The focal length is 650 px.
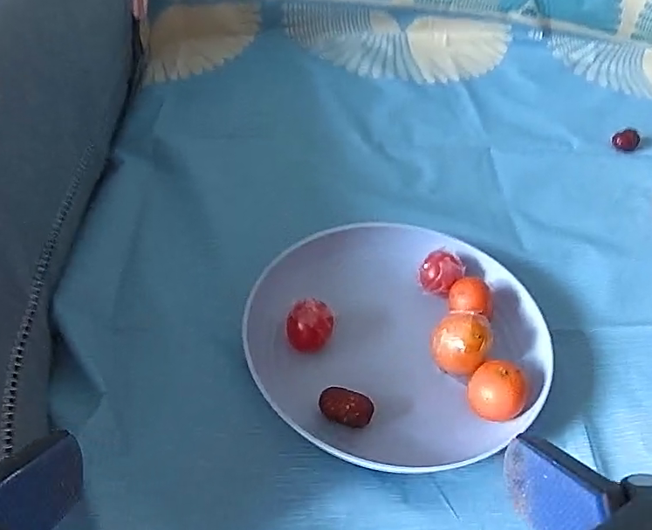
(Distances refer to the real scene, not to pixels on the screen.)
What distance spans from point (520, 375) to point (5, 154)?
1.156 ft

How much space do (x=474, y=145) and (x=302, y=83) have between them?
18.9 cm

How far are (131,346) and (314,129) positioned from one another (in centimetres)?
28.5

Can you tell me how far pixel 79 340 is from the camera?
15.63 inches

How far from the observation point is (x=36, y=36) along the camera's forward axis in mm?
454

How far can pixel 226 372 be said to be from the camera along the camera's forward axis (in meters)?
0.40

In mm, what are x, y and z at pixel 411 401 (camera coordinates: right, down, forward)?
(53, 84, 394)

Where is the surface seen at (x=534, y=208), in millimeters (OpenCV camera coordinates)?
(180, -49, 541)

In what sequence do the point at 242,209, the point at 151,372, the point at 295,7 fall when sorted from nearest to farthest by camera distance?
1. the point at 151,372
2. the point at 242,209
3. the point at 295,7

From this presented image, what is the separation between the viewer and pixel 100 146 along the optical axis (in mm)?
541

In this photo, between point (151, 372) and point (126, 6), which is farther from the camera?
point (126, 6)

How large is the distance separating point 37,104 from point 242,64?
0.29 m

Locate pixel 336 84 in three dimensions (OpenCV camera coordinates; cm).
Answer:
(1.2, -18.7, 65.7)

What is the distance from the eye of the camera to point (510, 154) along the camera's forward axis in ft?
1.94

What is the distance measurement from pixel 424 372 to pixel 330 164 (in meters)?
0.23

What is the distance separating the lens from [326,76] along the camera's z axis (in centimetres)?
66.6

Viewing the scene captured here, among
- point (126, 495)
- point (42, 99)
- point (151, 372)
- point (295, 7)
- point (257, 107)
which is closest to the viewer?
point (126, 495)

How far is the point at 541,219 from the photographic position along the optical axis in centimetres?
53.1

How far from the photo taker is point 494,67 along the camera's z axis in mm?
698

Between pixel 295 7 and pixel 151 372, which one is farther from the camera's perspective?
pixel 295 7

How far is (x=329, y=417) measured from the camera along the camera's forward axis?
373mm

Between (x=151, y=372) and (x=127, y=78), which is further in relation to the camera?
(x=127, y=78)

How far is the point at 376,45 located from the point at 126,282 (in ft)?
1.37
